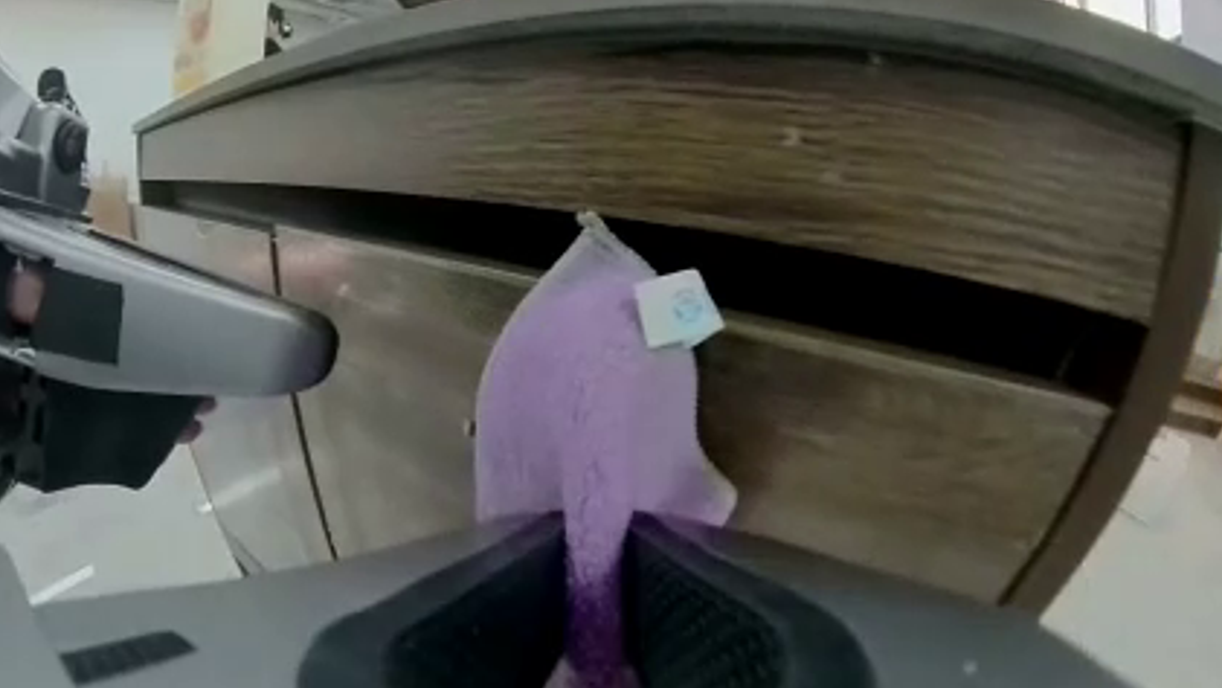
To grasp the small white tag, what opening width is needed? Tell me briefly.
Side to side, the width of the small white tag is about 0.7 in.
